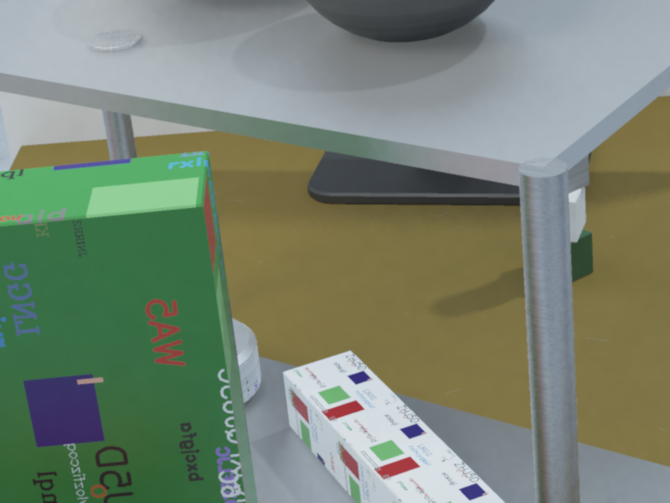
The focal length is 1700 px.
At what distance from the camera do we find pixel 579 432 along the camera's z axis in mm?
1019

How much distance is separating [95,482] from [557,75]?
25.0 centimetres

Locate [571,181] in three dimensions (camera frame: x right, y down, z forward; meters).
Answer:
(0.162, -0.048, 1.165)

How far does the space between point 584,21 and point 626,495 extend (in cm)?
30.8

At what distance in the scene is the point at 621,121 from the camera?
66.6 cm

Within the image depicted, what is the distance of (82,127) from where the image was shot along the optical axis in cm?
150.9

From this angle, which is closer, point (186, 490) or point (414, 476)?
point (186, 490)

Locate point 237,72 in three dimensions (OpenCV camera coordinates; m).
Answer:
(-0.042, -0.077, 0.736)

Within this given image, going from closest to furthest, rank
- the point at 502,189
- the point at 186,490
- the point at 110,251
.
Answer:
the point at 110,251 → the point at 186,490 → the point at 502,189

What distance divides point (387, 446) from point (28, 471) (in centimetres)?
30.4

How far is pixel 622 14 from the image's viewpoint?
2.477ft

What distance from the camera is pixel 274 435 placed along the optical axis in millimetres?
1032

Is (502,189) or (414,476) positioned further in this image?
(502,189)

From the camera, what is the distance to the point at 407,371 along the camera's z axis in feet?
3.616

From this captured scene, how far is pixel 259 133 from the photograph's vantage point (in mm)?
690

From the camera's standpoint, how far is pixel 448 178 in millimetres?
1342

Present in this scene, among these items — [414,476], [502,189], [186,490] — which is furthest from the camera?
[502,189]

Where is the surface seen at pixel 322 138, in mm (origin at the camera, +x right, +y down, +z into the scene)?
(-5, -45, 671)

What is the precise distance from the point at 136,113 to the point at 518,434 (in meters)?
0.380

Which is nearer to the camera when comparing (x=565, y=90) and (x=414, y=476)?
(x=565, y=90)

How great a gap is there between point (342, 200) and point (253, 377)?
30.3 cm

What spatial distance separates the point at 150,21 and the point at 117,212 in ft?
0.681

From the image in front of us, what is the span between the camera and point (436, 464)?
916mm
